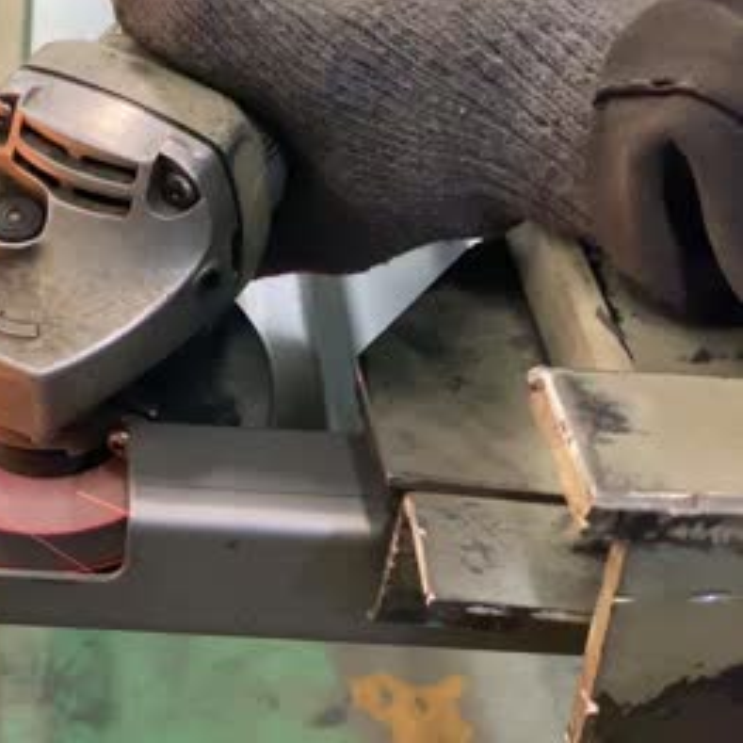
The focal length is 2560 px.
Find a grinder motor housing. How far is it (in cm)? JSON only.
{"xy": [91, 238], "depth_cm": 56.5}
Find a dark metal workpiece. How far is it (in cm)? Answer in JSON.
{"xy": [185, 555], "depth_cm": 56.2}
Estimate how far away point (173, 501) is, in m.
0.562
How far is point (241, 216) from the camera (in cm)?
57.4
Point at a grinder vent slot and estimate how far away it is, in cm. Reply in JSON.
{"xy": [74, 173], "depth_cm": 56.5}
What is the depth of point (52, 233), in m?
0.566
